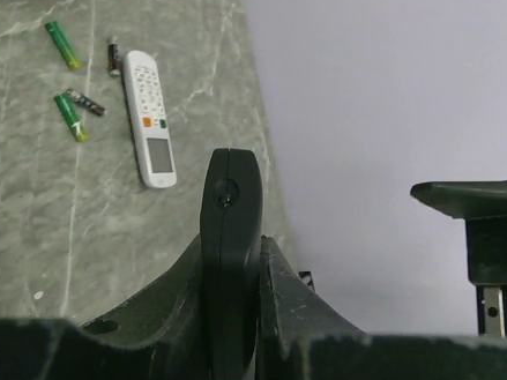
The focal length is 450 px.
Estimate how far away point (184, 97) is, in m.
0.57
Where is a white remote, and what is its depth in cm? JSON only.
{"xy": [148, 116], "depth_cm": 46.3}
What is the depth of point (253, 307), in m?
0.11
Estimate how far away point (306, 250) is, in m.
0.83
